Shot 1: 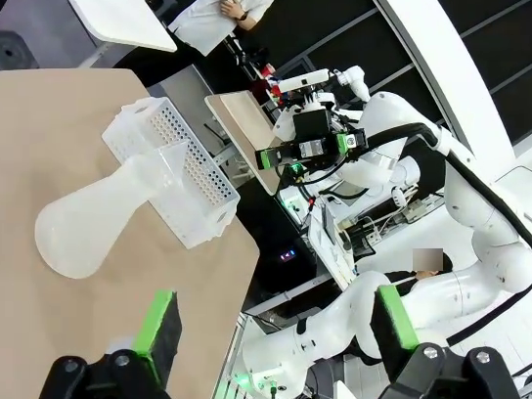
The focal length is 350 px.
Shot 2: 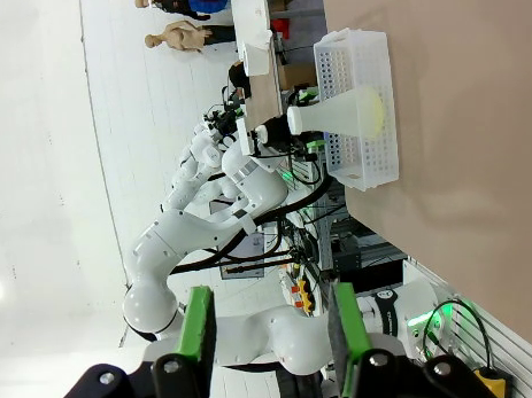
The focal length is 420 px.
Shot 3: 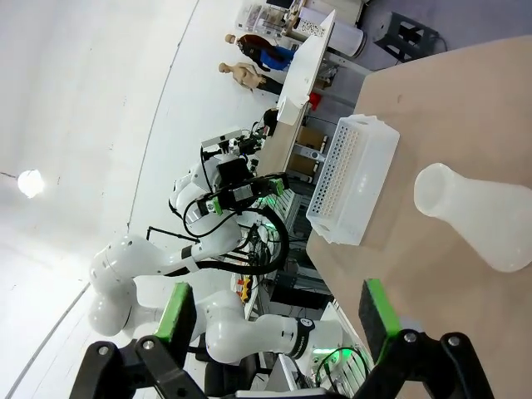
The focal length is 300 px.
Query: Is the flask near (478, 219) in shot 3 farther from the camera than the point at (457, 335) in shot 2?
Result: no
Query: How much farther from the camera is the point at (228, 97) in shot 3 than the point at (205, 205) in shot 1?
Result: 366 centimetres
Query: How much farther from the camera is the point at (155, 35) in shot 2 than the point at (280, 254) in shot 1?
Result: 149 centimetres
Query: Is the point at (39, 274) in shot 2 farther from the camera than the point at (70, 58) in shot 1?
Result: yes
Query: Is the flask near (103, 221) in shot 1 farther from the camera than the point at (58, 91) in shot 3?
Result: no
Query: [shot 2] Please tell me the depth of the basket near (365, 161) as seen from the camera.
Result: 71 centimetres
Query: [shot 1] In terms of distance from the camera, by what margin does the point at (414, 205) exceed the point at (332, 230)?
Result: 203 centimetres
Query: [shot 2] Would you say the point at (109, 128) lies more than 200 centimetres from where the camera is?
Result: yes
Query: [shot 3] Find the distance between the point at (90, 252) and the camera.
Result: 418 centimetres
